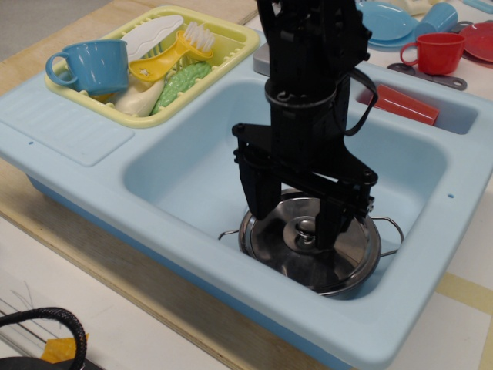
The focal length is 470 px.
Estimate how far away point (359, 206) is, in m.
0.278
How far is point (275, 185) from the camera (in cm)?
33.8
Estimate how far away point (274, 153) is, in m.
0.289
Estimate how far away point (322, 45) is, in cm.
23.4
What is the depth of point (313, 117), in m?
0.256
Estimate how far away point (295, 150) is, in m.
0.276
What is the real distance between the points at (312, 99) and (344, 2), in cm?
5.1
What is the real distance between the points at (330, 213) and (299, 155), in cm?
4.1
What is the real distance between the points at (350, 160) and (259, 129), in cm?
6.4
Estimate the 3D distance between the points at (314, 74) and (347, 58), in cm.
1.9
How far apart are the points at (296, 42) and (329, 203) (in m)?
0.097
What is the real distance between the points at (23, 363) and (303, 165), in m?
0.196
